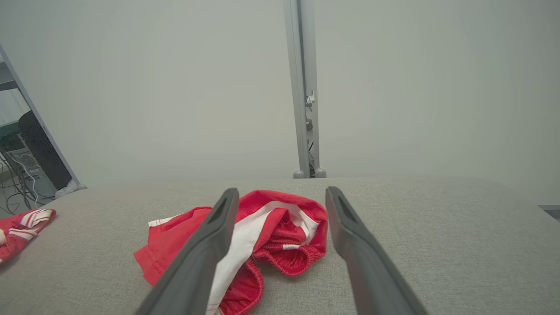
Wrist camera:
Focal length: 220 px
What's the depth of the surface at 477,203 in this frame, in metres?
Maybe 0.328 metres.
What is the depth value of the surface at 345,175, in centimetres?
Around 75.8 centimetres.
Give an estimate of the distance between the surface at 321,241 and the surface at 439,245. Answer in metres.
~0.150 metres
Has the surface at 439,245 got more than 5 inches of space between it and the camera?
Yes.
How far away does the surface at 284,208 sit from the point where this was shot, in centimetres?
Depth: 25.0 centimetres.
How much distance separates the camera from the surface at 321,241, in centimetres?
Estimated at 24.8 centimetres.
